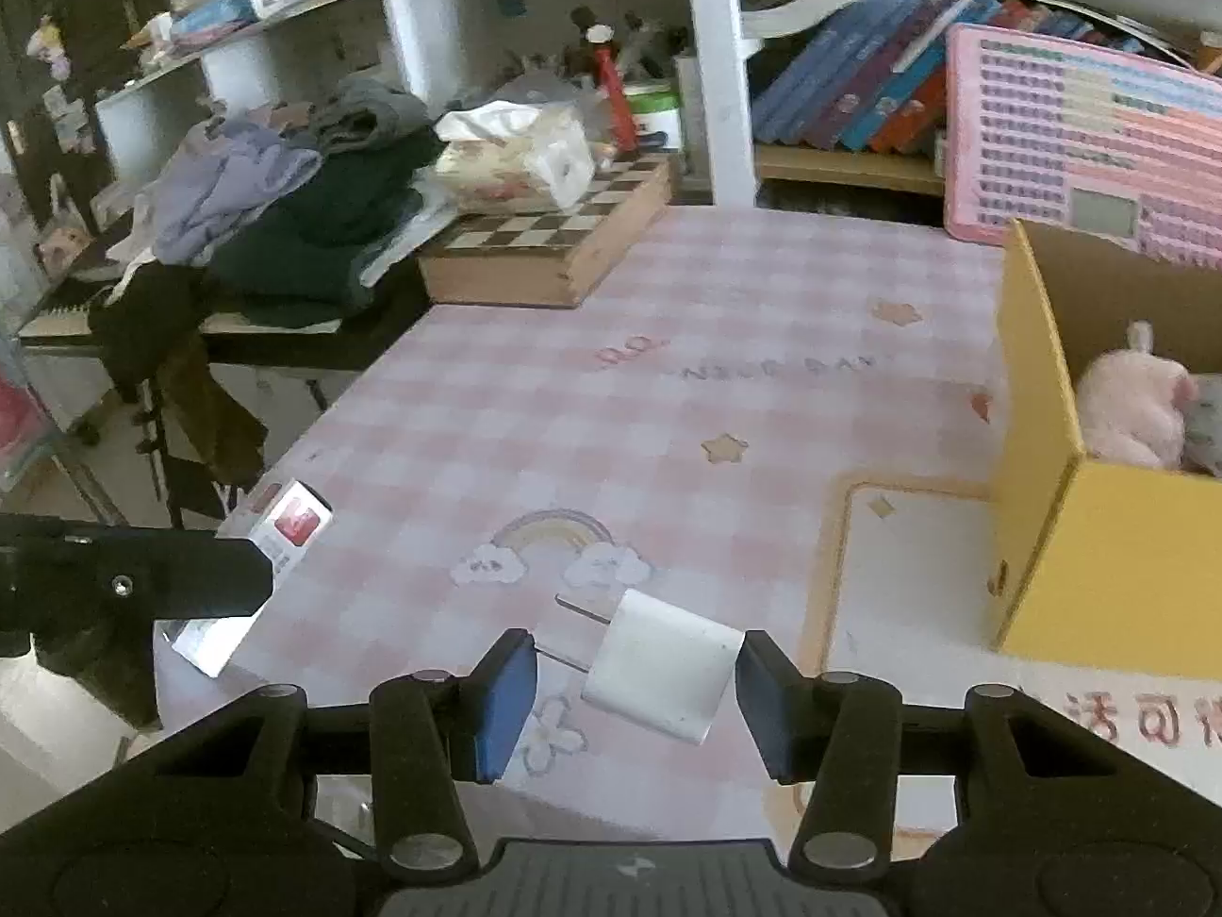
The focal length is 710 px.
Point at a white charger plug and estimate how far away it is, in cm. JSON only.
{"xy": [661, 677], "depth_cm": 13.3}
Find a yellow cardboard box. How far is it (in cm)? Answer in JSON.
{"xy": [1165, 569], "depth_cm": 21.2}
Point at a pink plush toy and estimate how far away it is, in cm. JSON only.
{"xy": [1128, 407], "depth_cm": 29.2}
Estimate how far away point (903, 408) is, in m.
0.414
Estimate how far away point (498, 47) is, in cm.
89.9
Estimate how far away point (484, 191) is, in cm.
57.8
